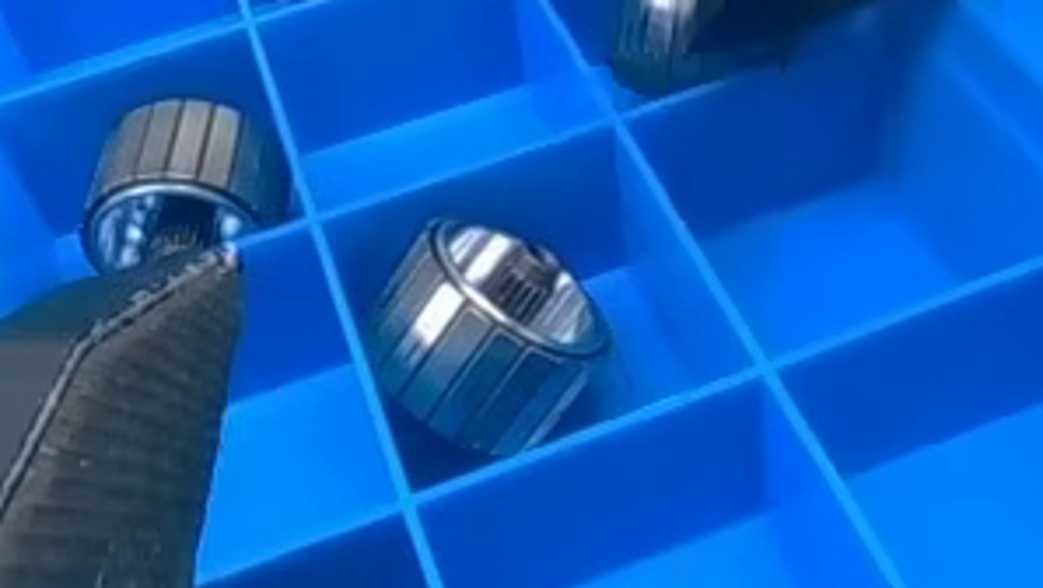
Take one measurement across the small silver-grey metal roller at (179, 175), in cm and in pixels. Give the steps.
Actual span ≈ 3.3 cm
Edges: (94, 197), (280, 150)
Span in pixels = √((280 - 94)² + (197 - 150)²) = 192 px
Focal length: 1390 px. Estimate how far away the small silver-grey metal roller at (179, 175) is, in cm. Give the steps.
Distance = focal length × actual span / span in pixels = 1390 × 3.3 / 192 = 23.9 cm
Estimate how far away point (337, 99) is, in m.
0.27
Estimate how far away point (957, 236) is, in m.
0.23
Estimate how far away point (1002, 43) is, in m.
0.20
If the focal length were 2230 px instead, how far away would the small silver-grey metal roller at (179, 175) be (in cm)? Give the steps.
Distance = focal length × actual span / span in pixels = 2230 × 3.3 / 192 = 38.3 cm
